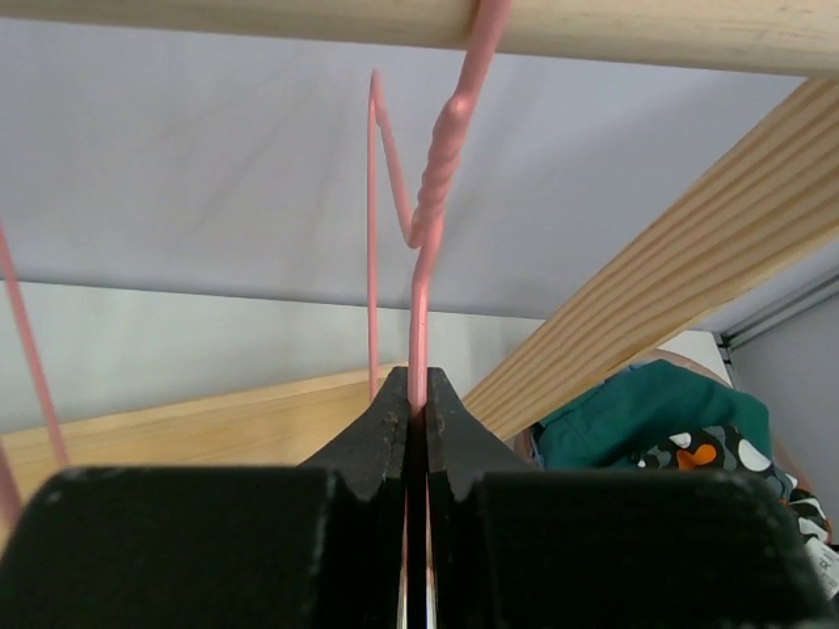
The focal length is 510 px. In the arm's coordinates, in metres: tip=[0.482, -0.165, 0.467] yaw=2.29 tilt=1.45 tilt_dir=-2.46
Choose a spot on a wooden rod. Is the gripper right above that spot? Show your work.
Wooden rod: pixel (764, 206)
Where the gripper would land: (298, 556)
Offset right in the picture ~ 0.123 m
Offset up in the picture ~ 0.068 m
Picture right, in the arm's axes = (cos(yaw), sin(yaw)) = (cos(2.29), sin(2.29)) = (-0.659, 0.752)
Picture up, in the arm's axes = (-sin(yaw), cos(yaw)) = (-0.752, -0.659)
Move = offset right * picture right + offset up * picture up = 0.123 * (-0.659, 0.752) + 0.068 * (-0.752, -0.659) = (-0.132, 0.048) m
New position = tip + move = (0.482, -0.165) + (-0.132, 0.048) = (0.350, -0.117) m
Distance to move = sqrt((-0.132)**2 + 0.048**2) = 0.140 m
Lined up (within 0.02 m)? 0.140 >= 0.02, so no
